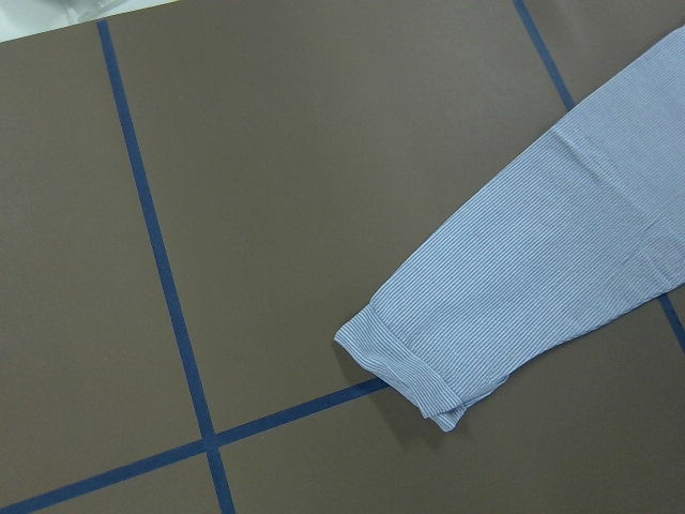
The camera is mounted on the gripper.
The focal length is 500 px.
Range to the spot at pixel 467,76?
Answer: 47.5 centimetres
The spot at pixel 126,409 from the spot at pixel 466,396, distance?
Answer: 26.0 centimetres
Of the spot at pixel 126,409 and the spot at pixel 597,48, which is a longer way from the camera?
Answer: the spot at pixel 597,48
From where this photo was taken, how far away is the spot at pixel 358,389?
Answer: 39.4 centimetres
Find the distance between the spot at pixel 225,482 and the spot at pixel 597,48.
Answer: 52.3 centimetres
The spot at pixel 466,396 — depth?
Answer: 38.4 centimetres
